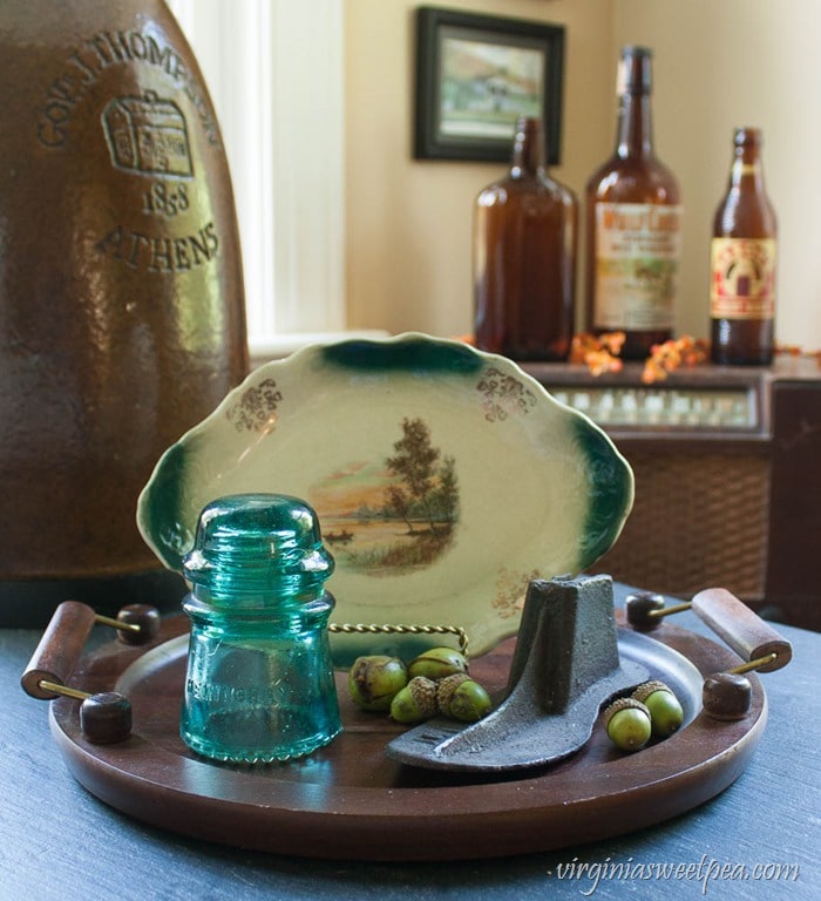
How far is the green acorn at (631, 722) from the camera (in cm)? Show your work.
Opposite edges: (628, 697), (628, 753)
True span ≈ 2.3 cm
Span in pixels = 753 - 697 = 56 px
Focal length ≈ 1180 px
Depth = focal length · true span / span in pixels = 1180 · 2.3 / 56 = 48.5 cm
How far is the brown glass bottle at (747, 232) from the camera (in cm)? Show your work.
Opposite edges: (748, 127), (739, 365)
True span ≈ 31.0 cm
Span in pixels = √((748 - 739)² + (365 - 127)²) = 238 px
Depth = focal length · true span / span in pixels = 1180 · 31.0 / 238 = 153.7 cm
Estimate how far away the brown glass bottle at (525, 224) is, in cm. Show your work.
Opposite edges: (527, 116), (527, 361)
True span ≈ 33.3 cm
Span in pixels = 361 - 116 = 245 px
Depth = focal length · true span / span in pixels = 1180 · 33.3 / 245 = 160.4 cm
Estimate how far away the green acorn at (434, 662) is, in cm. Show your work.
Opposite edges: (408, 674), (466, 658)
True span ≈ 2.9 cm
Span in pixels = √((466 - 408)² + (674 - 658)²) = 60 px
Depth = focal length · true span / span in pixels = 1180 · 2.9 / 60 = 57.0 cm
